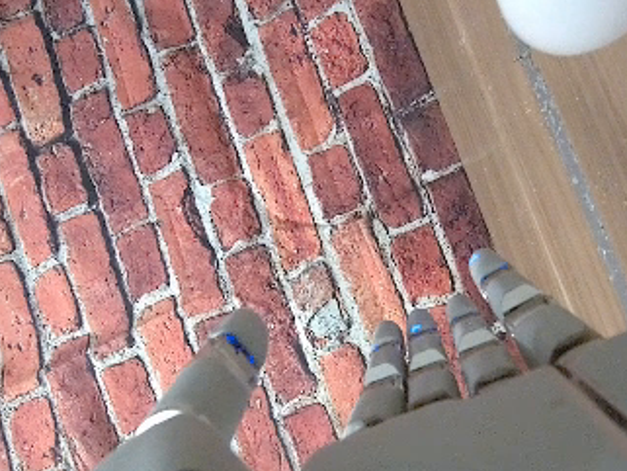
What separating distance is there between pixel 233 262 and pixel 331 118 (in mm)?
215

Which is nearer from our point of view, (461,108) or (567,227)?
(567,227)

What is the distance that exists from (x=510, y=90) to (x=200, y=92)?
44.3cm

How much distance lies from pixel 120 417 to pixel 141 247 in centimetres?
20.5

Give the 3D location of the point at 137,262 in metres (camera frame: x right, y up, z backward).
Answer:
(-0.229, -0.037, -0.612)

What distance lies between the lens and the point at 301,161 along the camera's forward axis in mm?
590

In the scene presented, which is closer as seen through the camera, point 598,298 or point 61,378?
point 598,298

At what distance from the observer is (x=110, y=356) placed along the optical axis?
23.45 inches

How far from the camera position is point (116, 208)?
2.077ft

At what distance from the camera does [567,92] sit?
23.9 centimetres

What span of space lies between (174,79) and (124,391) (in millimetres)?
391

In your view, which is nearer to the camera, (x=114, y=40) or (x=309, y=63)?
(x=309, y=63)

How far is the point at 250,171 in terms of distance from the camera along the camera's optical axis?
0.60 m

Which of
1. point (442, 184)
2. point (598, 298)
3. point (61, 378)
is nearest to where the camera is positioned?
point (598, 298)

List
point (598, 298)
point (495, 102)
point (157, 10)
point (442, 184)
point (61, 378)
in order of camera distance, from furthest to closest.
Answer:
1. point (157, 10)
2. point (61, 378)
3. point (442, 184)
4. point (495, 102)
5. point (598, 298)

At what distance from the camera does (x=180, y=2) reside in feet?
2.22

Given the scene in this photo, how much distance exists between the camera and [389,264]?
53.6 centimetres

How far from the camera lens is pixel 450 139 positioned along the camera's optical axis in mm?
544

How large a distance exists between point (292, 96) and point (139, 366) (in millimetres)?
381

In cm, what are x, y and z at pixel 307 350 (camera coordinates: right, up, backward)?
(-0.6, -13.6, -54.6)

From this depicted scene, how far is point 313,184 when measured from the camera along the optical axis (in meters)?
0.58

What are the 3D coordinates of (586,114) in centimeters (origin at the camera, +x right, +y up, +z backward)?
(14.8, 6.0, -22.6)

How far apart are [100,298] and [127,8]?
14.79 inches
